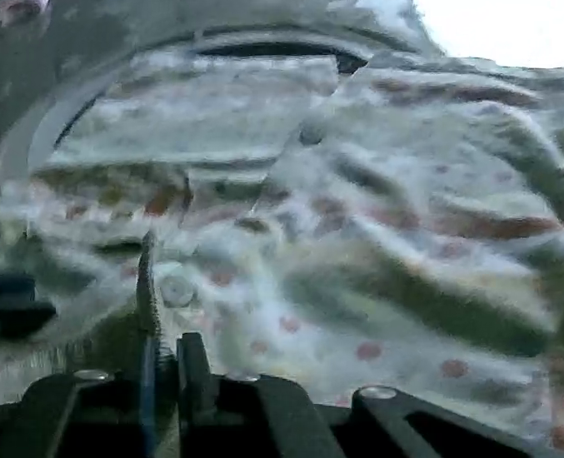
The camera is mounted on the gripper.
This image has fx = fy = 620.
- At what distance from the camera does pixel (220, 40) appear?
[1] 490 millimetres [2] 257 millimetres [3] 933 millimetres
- [1] 490 millimetres
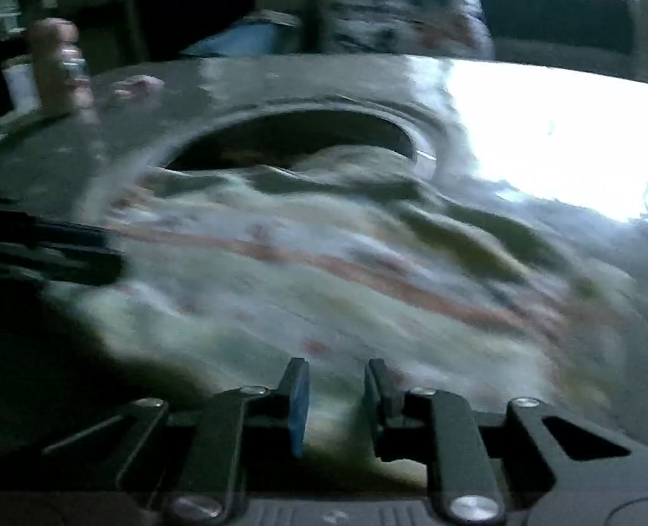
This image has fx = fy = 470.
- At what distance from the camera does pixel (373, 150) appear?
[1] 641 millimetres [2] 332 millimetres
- [2] 332 millimetres
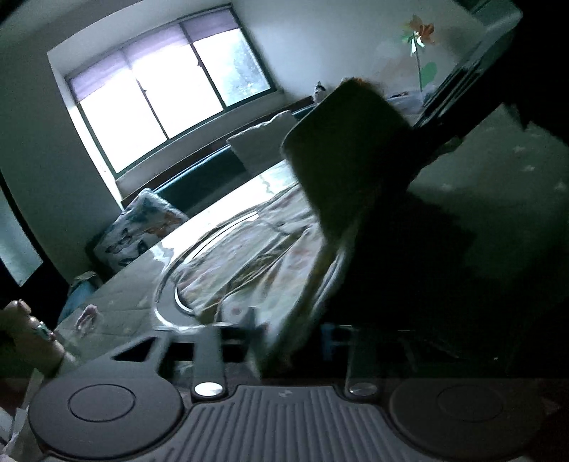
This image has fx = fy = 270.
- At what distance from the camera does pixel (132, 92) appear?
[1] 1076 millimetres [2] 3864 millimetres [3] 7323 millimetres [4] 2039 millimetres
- [4] 2039 millimetres
